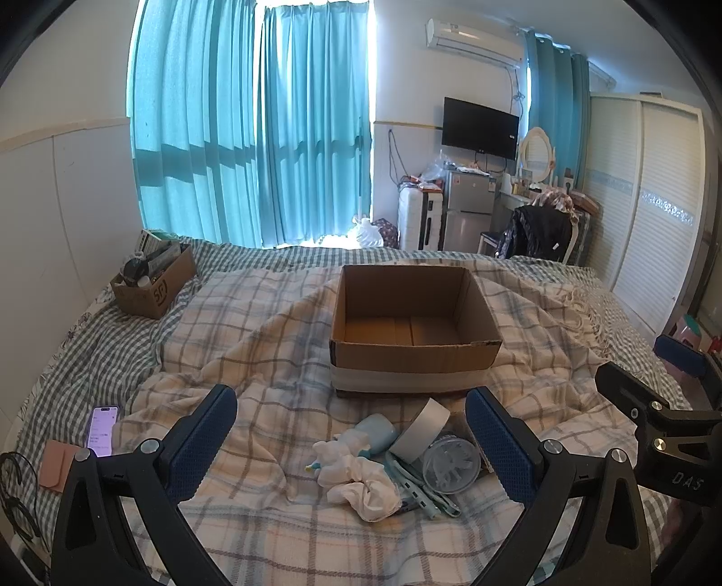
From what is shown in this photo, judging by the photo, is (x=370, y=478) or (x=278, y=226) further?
(x=278, y=226)

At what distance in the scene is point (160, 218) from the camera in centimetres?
136.0

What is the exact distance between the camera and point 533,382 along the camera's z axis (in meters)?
0.355

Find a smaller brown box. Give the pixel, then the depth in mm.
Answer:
(154,280), 512 mm

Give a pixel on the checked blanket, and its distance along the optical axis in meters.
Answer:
[253,343], 0.405 meters

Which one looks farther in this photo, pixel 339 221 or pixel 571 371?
pixel 339 221

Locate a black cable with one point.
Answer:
[14,496]

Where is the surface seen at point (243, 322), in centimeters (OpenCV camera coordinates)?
(-18.4, 2.7, 45.3)

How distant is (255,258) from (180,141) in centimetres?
142.6

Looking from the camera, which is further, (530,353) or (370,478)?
(530,353)

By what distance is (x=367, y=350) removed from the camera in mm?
307

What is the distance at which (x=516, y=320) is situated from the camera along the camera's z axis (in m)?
0.458

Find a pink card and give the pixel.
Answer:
(57, 464)

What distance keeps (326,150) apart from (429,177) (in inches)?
33.49

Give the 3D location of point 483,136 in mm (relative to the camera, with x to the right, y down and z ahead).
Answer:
(1038, -1329, 1683)

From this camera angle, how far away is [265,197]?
1.964 metres

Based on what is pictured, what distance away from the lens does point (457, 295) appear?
1.456ft

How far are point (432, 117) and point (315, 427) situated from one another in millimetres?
2292

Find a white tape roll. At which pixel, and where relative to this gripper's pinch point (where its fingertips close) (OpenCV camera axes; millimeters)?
(422, 431), offset (71, 89, 118)

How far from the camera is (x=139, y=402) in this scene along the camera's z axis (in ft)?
0.987

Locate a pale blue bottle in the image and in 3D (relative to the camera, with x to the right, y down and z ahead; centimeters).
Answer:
(377,433), at (3.1, 14.9, 30.1)

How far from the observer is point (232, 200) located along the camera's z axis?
1.825m

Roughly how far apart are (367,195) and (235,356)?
2.078m
